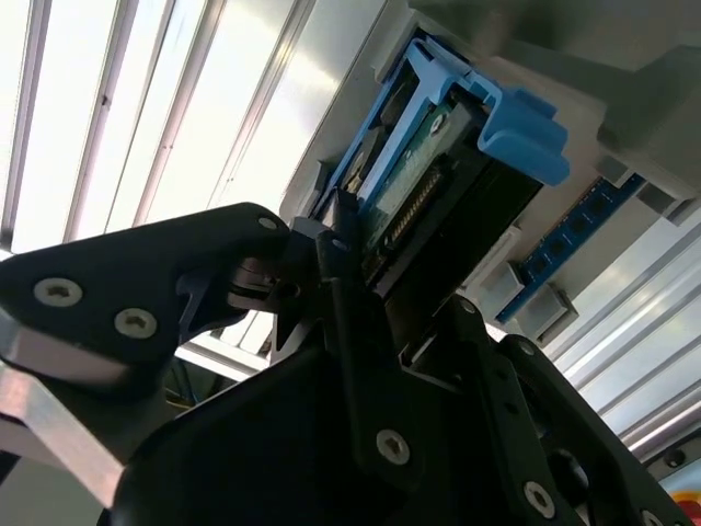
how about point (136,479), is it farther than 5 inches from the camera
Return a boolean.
False
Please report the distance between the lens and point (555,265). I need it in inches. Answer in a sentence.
From the lens, point (555,265) is about 10.3 inches away.
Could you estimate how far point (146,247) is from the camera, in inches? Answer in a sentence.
The range from the camera to point (146,247) is 3.3 inches.
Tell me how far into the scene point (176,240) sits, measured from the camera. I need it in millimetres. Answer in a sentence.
Looking through the camera, point (176,240) is about 90 millimetres away.
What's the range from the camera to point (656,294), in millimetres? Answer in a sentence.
Point (656,294) appears at a camera distance of 306 millimetres.
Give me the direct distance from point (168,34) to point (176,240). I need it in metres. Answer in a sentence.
distance from point (168,34) to point (176,240) is roughly 0.192 metres
